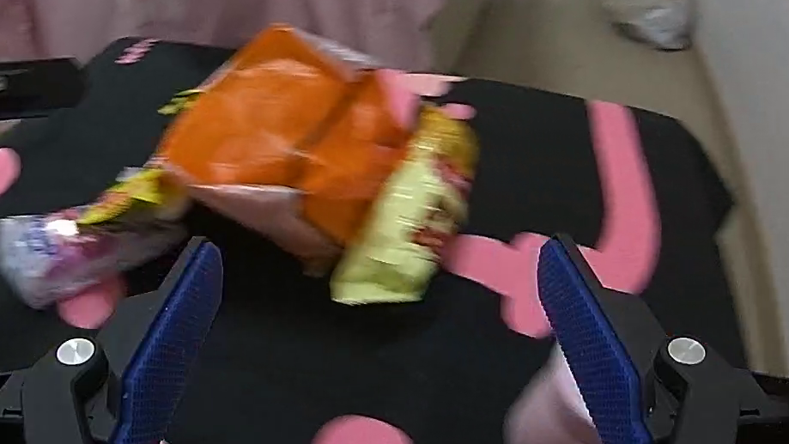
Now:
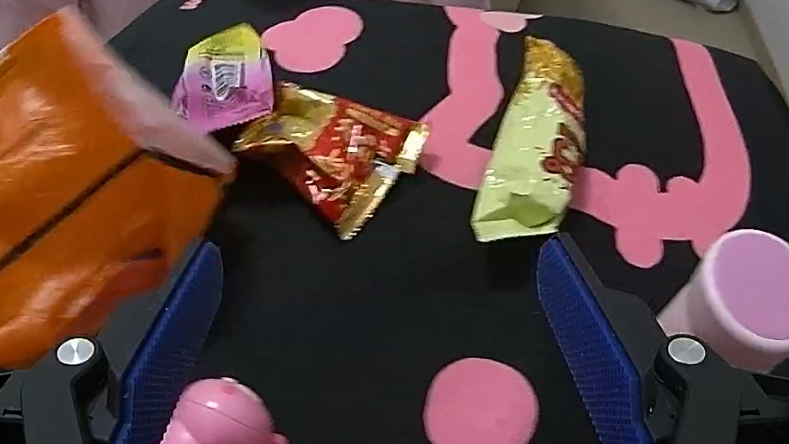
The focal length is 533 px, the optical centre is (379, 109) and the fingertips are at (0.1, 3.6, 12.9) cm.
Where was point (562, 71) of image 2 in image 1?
[455, 141]
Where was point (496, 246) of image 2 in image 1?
[365, 309]
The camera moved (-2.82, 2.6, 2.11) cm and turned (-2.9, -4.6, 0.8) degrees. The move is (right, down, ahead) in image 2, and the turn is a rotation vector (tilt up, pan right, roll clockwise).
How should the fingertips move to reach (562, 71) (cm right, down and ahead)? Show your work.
Same point in image 1: (455, 141)
Lens distortion: too large to triangulate
Depth ≈ 29.1 cm
Right of the camera ≈ 10.5 cm
Down from the camera ≈ -2.2 cm
Offset = (right, down, depth) - fingertips = (10.5, -2.2, 29.1) - (0.1, 3.6, 12.9) = (10.4, -5.8, 16.2) cm
Between the fingers? no
